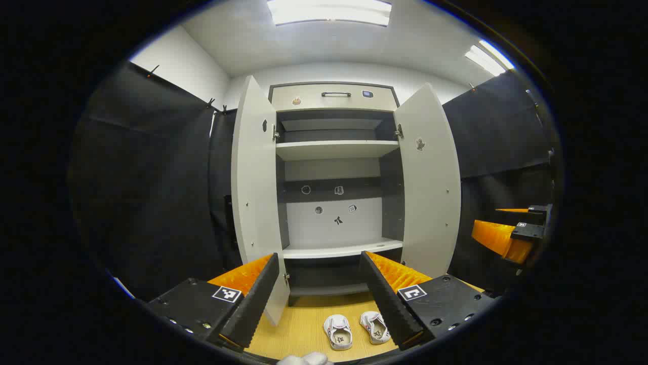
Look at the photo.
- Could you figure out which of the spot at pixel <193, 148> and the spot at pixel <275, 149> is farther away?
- In this photo, of the spot at pixel <193, 148> and the spot at pixel <275, 149>, the more distant one is the spot at pixel <193, 148>.
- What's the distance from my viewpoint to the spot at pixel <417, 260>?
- From the look of it, the spot at pixel <417, 260> is 43.2 cm from the camera.
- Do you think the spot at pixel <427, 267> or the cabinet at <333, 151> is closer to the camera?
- Between the spot at pixel <427, 267> and the cabinet at <333, 151>, the one more in the foreground is the spot at pixel <427, 267>.
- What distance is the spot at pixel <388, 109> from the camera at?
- The depth of the spot at pixel <388, 109> is 56.8 cm.
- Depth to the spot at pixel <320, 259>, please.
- The spot at pixel <320, 259> sits 76.1 cm from the camera.
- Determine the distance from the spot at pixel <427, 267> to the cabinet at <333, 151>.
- The Euclidean distance from the spot at pixel <427, 267> to the cabinet at <333, 151> measures 61.6 cm.
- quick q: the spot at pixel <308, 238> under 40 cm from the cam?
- nope
